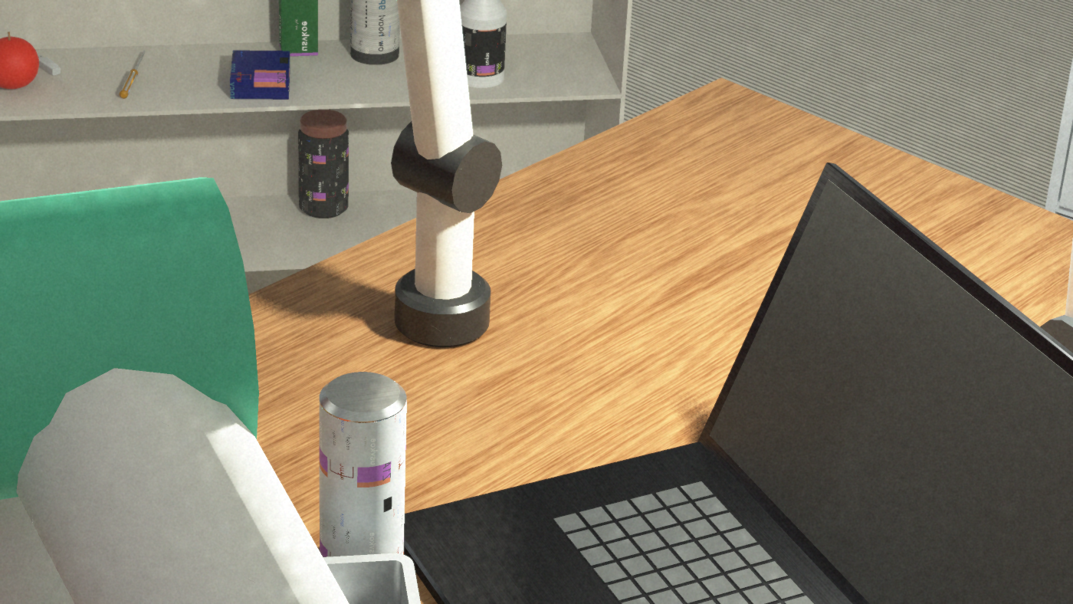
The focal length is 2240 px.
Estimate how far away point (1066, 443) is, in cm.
127.5
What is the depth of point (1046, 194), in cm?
361.0
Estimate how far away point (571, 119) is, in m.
3.025
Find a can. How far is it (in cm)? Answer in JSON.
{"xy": [362, 465], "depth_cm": 135.7}
